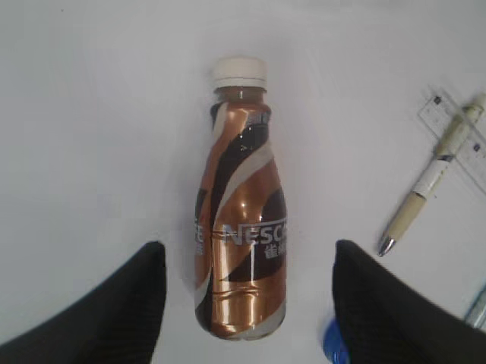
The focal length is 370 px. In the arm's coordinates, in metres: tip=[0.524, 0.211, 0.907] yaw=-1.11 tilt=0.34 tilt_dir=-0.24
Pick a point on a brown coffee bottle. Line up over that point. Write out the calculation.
Brown coffee bottle: pixel (243, 227)
Going straight down, the gripper lands at: (211, 207)
Gap right in the image ≈ 0.017 m
Gap up in the image ≈ -0.010 m
Image right, in the arm's axes = (cos(yaw), sin(yaw)) = (cos(-1.11), sin(-1.11)) = (0.445, -0.896)
Image up, in the arm's axes = (-sin(yaw), cos(yaw)) = (0.896, 0.445)
Move = gap right × image right + gap up × image up = 0.017 × (0.445, -0.896) + (-0.010) × (0.896, 0.445) = (-0.001, -0.020) m
Target = tip + move = (0.524, 0.211) + (-0.001, -0.020) = (0.523, 0.191) m
Length of the move = √((-0.001)² + (-0.020)²) = 0.02002 m
Lined up already (within 0.02 m)? 0.02002 ≥ 0.02, so no
